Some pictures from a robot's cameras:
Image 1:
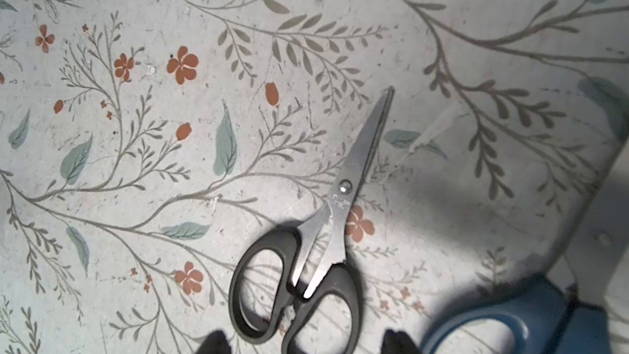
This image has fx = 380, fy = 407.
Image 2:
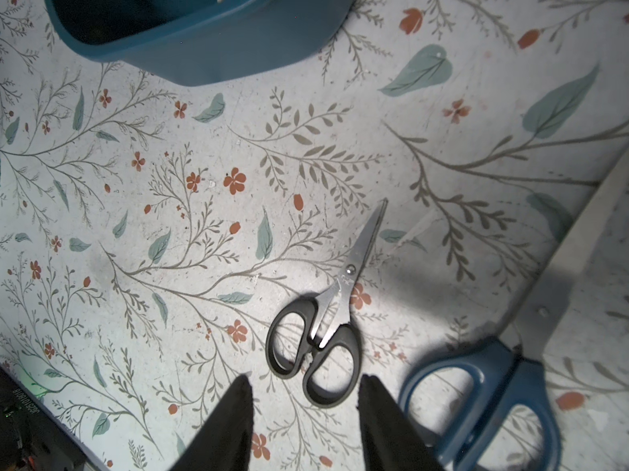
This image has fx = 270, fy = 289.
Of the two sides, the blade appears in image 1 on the right.
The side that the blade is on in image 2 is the right.
